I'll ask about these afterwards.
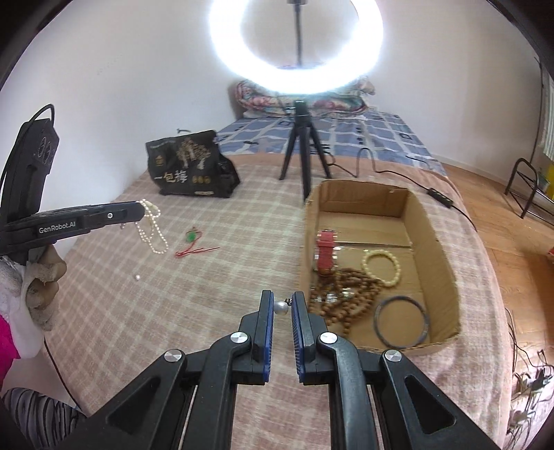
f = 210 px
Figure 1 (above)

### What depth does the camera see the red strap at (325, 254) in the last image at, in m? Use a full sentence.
Relative to the camera, the red strap at (325, 254) in the last image sits at a depth of 0.239 m.

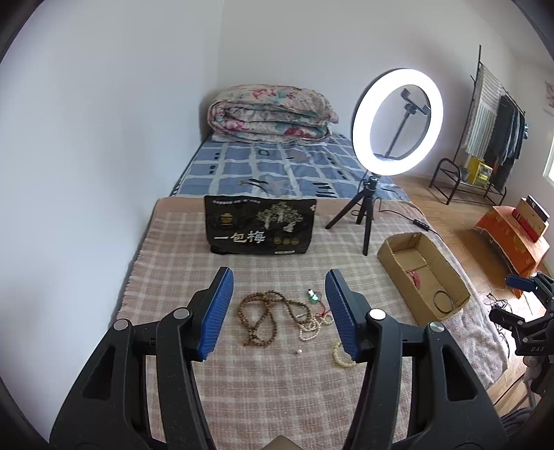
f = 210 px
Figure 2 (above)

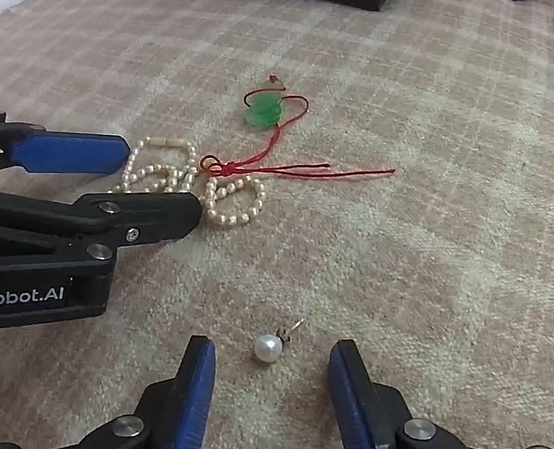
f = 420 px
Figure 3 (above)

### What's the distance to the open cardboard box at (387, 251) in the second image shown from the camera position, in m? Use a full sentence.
The open cardboard box at (387, 251) in the second image shown appears at a camera distance of 0.470 m.

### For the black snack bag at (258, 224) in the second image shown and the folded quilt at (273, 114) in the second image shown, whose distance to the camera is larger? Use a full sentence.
Comparing the black snack bag at (258, 224) in the second image shown with the folded quilt at (273, 114) in the second image shown, the object at greater depth is the folded quilt.

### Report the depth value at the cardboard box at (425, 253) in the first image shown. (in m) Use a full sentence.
Looking through the camera, the cardboard box at (425, 253) in the first image shown is about 0.242 m away.

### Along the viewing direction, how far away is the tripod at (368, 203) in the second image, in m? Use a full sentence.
From the lens, the tripod at (368, 203) in the second image is about 0.502 m away.

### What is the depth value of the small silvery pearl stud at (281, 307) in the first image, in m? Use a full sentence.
The image puts the small silvery pearl stud at (281, 307) in the first image at a depth of 0.118 m.

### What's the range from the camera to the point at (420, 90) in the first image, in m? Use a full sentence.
Judging by eye, the point at (420, 90) in the first image is 0.984 m from the camera.

